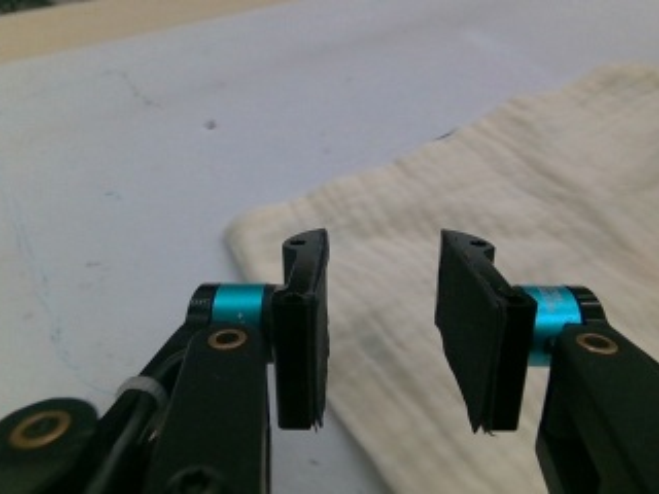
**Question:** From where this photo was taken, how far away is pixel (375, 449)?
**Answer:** 13.8 centimeters.

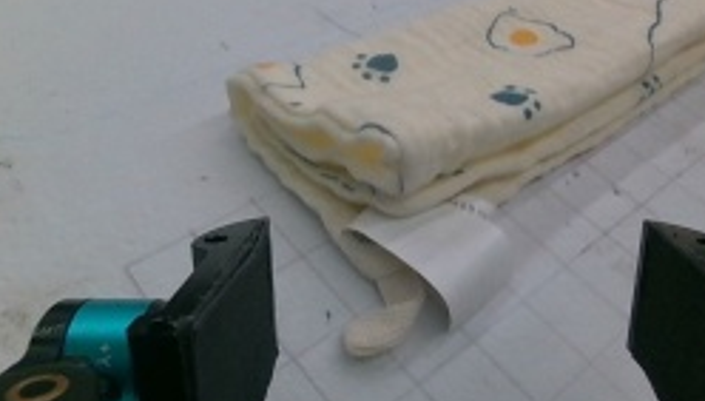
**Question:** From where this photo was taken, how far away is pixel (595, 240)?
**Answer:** 18.2 centimeters.

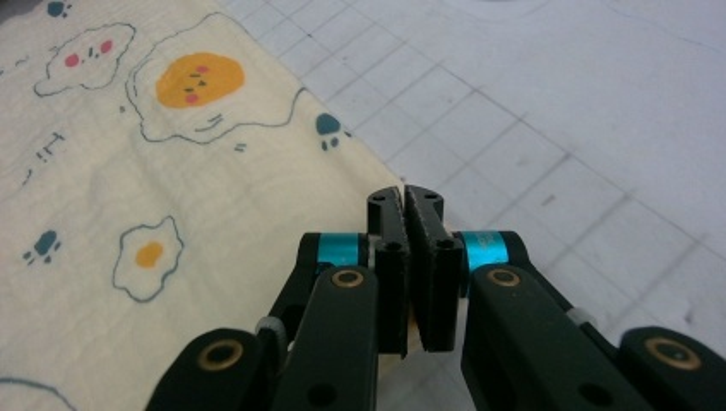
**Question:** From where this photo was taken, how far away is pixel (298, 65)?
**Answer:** 15.8 centimeters.

